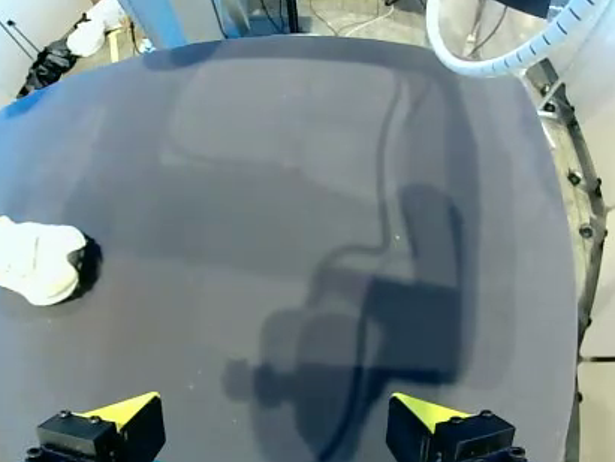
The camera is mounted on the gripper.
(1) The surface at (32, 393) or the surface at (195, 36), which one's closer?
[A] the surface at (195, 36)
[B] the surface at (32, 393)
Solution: B
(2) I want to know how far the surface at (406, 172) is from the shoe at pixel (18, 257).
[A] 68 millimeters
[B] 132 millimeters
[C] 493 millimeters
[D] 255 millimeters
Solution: C
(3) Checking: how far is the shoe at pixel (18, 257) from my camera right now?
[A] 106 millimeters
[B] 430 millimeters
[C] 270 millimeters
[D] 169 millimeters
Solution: C
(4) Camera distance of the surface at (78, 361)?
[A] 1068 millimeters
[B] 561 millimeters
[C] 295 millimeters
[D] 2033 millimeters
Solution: C
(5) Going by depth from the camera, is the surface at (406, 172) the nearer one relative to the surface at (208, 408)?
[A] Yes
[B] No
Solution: B
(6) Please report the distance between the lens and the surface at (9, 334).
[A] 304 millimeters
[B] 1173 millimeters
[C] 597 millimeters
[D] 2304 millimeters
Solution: A
